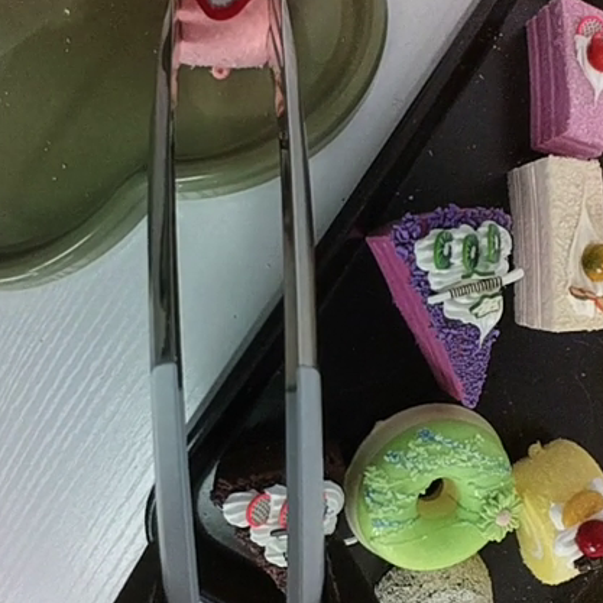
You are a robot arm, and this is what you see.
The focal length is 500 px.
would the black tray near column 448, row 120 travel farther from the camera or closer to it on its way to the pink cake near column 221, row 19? Closer
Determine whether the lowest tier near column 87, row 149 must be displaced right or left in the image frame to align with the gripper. Right
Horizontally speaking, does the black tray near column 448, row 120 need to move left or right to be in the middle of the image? Left
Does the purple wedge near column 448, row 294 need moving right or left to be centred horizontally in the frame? Left
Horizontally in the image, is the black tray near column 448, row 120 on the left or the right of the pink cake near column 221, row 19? Right
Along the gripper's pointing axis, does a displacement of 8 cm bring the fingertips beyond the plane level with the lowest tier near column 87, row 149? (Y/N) N
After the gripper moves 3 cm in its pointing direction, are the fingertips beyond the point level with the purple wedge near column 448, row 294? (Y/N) N
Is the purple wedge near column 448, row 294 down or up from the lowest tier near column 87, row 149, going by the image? Down
